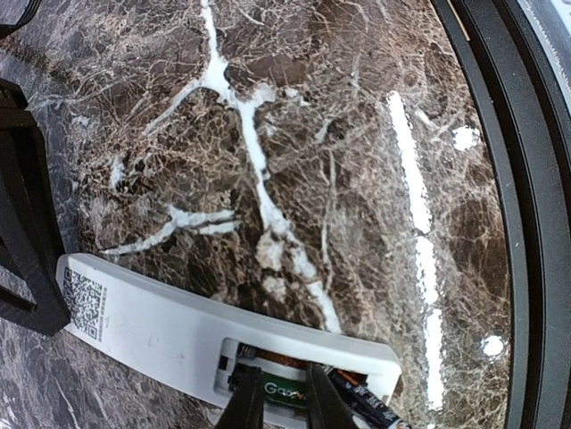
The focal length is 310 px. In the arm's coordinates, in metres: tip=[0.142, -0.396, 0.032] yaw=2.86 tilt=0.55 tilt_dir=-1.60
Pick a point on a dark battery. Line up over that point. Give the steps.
Dark battery: pixel (355, 395)
Where the gripper would land: (292, 357)
Offset right in the picture ~ 0.022 m
Offset up in the picture ~ -0.001 m
Picture right, in the arm's axes = (cos(yaw), sin(yaw)) = (cos(2.86), sin(2.86)) = (-0.961, 0.278)
Picture up, in the arm's axes = (-sin(yaw), cos(yaw)) = (-0.278, -0.961)
Move = offset right * picture right + offset up * picture up = 0.022 * (-0.961, 0.278) + (-0.001) * (-0.278, -0.961) = (-0.021, 0.007) m
Goal = tip + move = (0.142, -0.396) + (-0.021, 0.007) = (0.121, -0.389) m
Distance to move = sqrt((-0.021)**2 + 0.007**2) = 0.022 m
Already lined up (within 0.02 m)? 0.022 >= 0.02, so no
